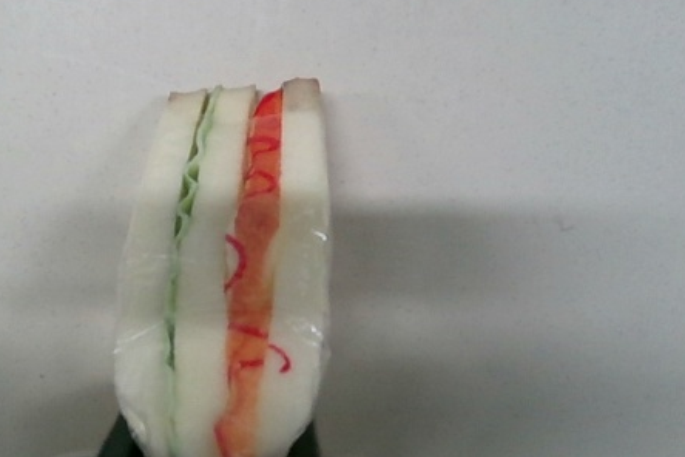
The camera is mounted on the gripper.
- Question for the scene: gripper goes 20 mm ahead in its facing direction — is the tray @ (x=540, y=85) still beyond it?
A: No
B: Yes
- B
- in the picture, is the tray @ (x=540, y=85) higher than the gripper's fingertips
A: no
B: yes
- B
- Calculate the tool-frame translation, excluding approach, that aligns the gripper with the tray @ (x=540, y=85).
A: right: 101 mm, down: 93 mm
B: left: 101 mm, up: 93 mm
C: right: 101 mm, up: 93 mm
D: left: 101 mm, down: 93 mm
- C
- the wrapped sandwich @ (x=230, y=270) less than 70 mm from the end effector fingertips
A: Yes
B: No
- A
